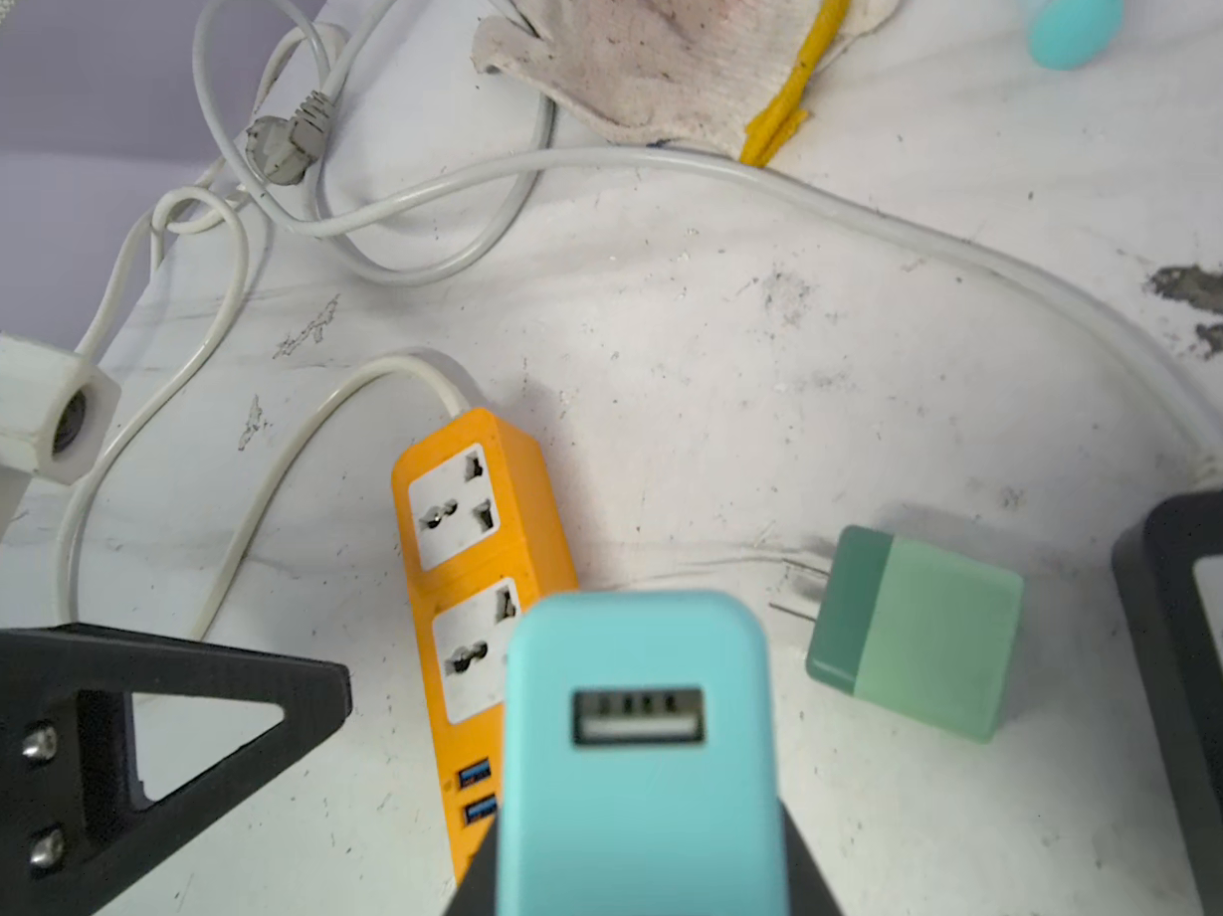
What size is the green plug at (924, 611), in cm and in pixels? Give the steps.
Actual size ≈ 4.0 cm
Edge pixels: (892, 711), (945, 550)
Apparent size = √((945 − 892)² + (711 − 550)²) = 169 px
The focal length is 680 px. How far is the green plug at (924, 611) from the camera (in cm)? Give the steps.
Distance from the camera = focal length × actual size / apparent size = 680 × 4.0 / 169 = 16.1 cm
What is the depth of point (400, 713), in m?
0.258
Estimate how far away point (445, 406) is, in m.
0.298
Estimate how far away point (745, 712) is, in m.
0.063
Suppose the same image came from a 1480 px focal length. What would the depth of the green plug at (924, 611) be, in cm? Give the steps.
Distance from the camera = focal length × actual size / apparent size = 1480 × 4.0 / 169 = 35.0 cm
